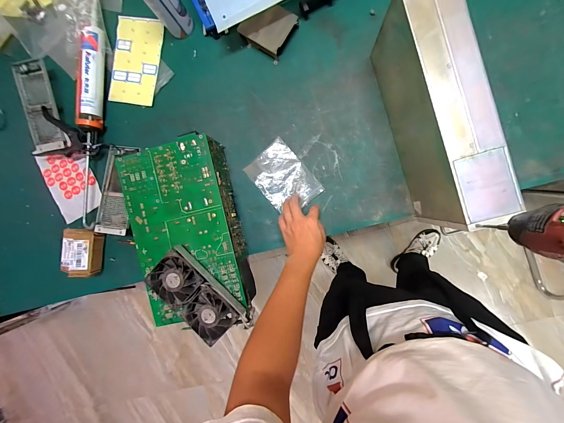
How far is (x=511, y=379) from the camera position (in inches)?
10.99

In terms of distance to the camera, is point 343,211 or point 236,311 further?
point 343,211

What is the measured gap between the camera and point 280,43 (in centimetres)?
59.1

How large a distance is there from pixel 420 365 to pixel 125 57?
0.901 m

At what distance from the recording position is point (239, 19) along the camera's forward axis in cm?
58.7

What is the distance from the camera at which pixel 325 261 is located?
4.328ft

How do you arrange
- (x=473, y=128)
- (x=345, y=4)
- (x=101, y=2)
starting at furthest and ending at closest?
1. (x=101, y=2)
2. (x=345, y=4)
3. (x=473, y=128)

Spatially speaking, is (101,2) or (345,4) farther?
(101,2)

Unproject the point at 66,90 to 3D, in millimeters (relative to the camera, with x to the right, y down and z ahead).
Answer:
(-605, -339, 731)

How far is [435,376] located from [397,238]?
1107mm

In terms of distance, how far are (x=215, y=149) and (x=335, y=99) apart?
0.305m

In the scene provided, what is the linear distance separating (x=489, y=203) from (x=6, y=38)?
1257 mm

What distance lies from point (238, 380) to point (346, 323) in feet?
0.689

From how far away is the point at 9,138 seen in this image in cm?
74.7

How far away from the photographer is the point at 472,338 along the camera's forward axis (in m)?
0.379

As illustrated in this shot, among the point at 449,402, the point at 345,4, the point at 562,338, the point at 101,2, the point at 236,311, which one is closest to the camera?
the point at 449,402

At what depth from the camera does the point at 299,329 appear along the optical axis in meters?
0.443

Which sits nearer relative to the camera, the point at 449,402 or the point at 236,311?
the point at 449,402

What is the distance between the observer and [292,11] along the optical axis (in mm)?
608

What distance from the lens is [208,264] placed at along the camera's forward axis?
55.0 centimetres

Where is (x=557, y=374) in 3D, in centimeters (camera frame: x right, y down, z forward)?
(40.6, 24.1, 38.3)

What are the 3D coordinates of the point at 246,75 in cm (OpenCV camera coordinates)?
(-8.7, -33.2, 63.7)

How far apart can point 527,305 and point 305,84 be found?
4.854 feet
